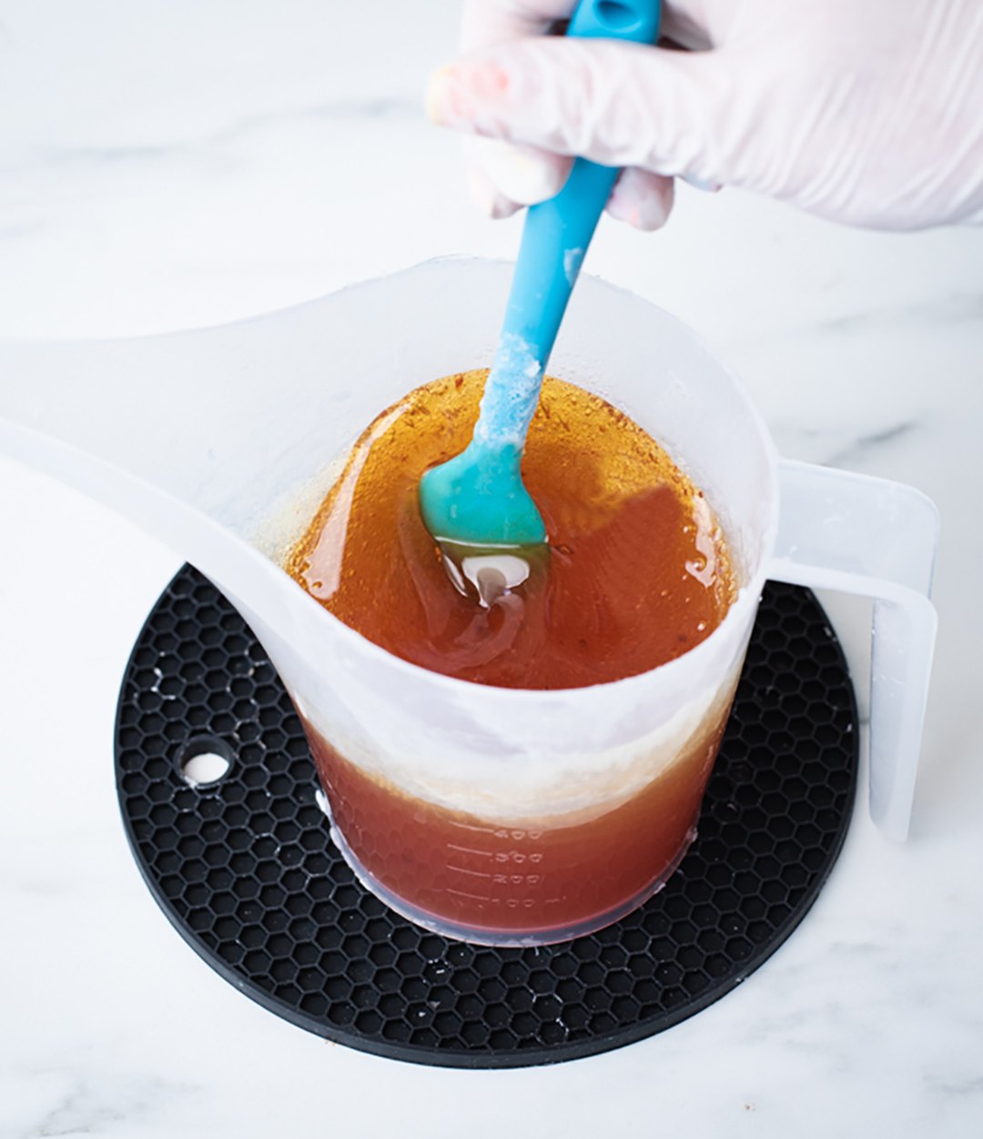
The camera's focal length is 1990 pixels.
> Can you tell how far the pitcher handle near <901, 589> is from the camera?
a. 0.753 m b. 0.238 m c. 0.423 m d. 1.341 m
c.
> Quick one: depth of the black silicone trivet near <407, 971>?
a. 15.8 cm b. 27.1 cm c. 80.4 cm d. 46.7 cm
d.
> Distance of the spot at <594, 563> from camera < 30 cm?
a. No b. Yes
a.
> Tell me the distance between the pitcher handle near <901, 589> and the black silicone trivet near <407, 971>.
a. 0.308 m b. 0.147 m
b.
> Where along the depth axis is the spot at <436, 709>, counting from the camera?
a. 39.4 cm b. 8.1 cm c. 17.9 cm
a.
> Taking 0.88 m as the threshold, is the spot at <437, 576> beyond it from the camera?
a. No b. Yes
a.
